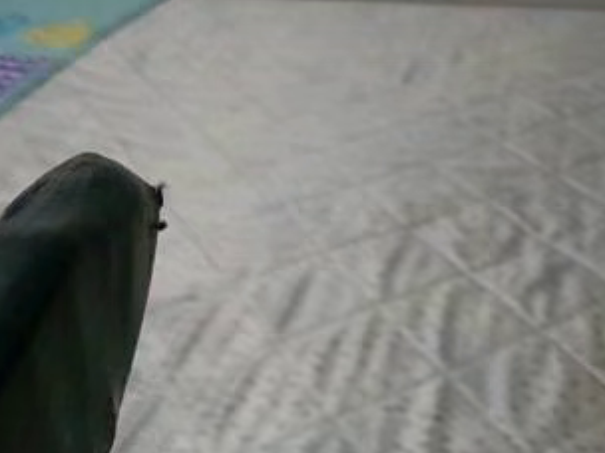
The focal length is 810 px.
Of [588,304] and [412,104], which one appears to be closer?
[588,304]

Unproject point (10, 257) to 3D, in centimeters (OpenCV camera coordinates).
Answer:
(-2.5, 0.3, 7.3)

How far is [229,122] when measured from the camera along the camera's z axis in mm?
1042

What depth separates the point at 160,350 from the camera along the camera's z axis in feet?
2.282

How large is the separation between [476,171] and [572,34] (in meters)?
0.431

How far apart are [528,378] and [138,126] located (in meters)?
0.630

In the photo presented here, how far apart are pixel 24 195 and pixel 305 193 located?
0.795 meters

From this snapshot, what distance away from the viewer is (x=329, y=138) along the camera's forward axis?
0.982m

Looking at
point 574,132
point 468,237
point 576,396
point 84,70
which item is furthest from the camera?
point 84,70

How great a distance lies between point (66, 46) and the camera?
131.1 centimetres

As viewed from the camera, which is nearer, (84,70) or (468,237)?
(468,237)

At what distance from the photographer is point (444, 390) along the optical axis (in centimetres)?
62.6

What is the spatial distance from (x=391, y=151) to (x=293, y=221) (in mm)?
172

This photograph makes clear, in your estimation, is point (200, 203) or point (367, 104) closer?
point (200, 203)

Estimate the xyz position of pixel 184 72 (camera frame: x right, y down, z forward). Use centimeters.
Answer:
(-17.2, -22.6, 119.7)

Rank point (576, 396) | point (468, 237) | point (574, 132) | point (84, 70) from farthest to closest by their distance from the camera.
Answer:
point (84, 70) → point (574, 132) → point (468, 237) → point (576, 396)

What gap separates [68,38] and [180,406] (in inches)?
34.66

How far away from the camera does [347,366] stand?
65.7 centimetres

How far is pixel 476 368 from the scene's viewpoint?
64.3 centimetres

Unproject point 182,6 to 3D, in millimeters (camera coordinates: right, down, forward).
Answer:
(-213, -390, 1442)

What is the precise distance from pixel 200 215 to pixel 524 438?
420mm

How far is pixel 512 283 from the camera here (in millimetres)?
726

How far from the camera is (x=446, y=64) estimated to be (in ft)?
3.729
